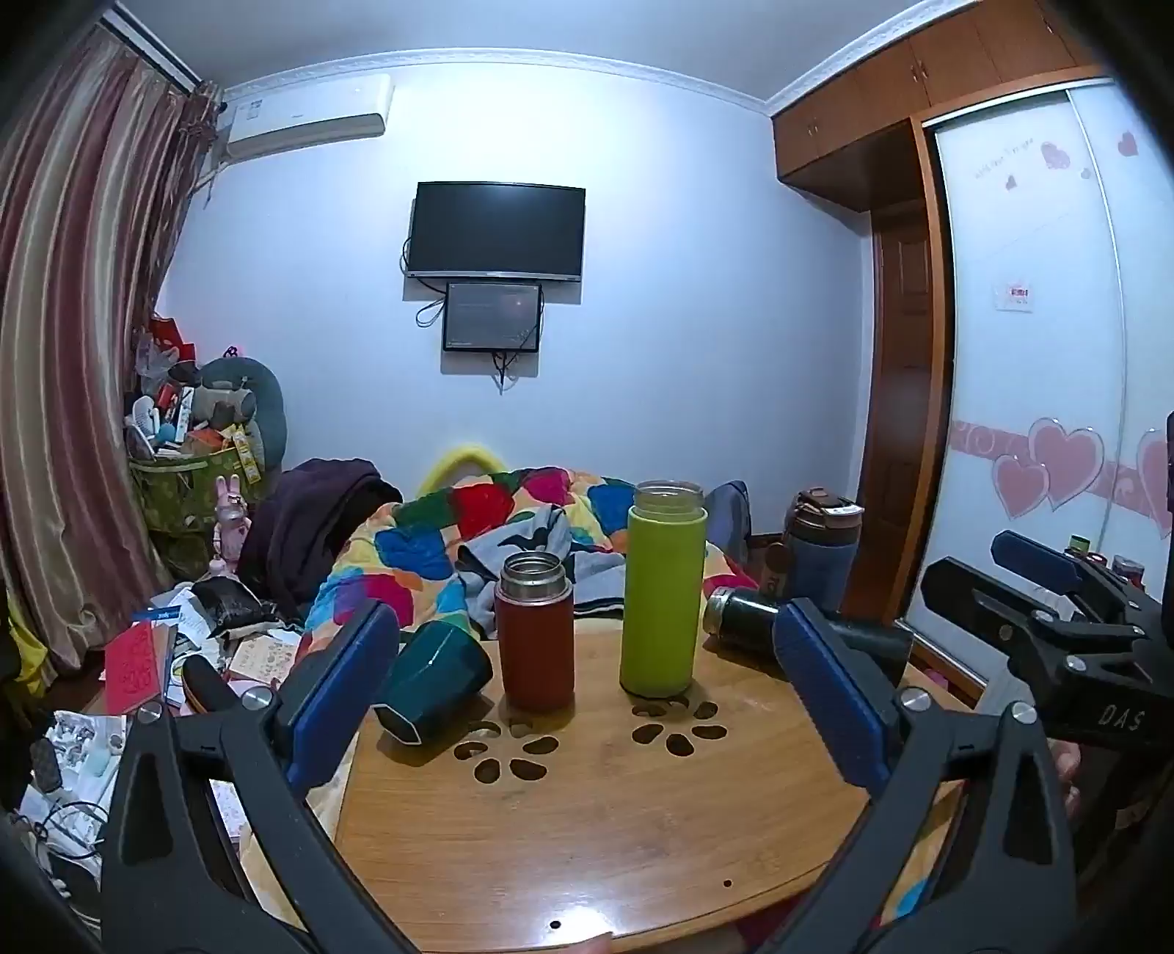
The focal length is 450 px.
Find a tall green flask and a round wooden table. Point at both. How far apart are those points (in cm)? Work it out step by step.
Tall green flask: at (662, 591), depth ≈ 33.6 cm
Round wooden table: at (587, 843), depth ≈ 20.8 cm
Gap in the image plane ≈ 14.8 cm
Depth gap = 33.6 − 20.8 = 12.8 cm
Total distance = √(gap in the image plane² + depth gap²) = √(14.8² + 12.8²) = 19.6 cm
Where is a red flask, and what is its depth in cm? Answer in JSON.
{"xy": [535, 630], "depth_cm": 31.8}
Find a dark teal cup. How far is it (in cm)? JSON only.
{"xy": [434, 678], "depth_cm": 29.2}
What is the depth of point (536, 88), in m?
1.593
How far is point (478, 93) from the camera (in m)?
1.544
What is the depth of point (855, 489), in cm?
244.1
